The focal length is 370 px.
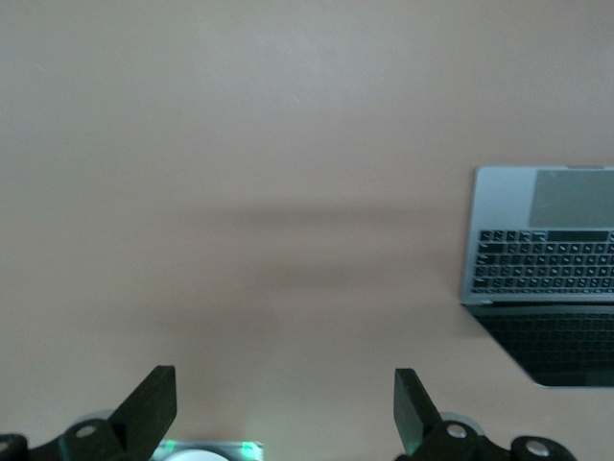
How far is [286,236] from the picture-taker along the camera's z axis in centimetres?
53.9

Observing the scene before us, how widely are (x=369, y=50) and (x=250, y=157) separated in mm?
206

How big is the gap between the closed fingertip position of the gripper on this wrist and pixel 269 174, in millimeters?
382

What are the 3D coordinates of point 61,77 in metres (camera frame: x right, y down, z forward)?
(-0.320, -0.203, 0.476)

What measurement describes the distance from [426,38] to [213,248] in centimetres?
40.1

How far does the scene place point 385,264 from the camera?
0.55 m

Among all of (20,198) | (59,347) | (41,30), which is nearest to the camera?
(41,30)

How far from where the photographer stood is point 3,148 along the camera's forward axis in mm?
499

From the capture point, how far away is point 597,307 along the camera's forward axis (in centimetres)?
57.3

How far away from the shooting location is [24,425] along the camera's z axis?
0.62m

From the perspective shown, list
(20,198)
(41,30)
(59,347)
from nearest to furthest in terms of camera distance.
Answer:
(41,30) < (20,198) < (59,347)

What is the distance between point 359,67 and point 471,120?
167mm

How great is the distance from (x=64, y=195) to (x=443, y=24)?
1.828 ft

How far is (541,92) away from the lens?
1.606 ft

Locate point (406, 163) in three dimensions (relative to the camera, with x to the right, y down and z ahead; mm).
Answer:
(133, -98, 514)

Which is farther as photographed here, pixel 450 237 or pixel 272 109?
pixel 450 237

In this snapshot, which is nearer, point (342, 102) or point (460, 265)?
point (342, 102)

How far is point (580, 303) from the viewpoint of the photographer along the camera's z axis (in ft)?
1.88

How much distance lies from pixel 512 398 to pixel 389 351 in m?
0.23

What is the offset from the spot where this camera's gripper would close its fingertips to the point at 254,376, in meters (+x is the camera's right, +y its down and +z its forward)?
(-0.080, 0.169, 0.440)

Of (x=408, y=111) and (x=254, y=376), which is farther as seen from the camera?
(x=254, y=376)

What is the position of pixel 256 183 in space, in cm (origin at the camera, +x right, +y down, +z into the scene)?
(-7.4, -7.1, 51.8)

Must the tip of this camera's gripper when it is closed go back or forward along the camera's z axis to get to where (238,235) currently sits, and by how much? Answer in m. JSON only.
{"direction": "forward", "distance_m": 0.374}

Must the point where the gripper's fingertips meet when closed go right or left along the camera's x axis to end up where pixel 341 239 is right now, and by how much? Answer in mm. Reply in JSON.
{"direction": "right", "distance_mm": 56}

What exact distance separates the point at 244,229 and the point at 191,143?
0.14 meters

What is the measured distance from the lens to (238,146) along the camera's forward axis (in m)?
0.50

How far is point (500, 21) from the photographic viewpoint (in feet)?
1.53
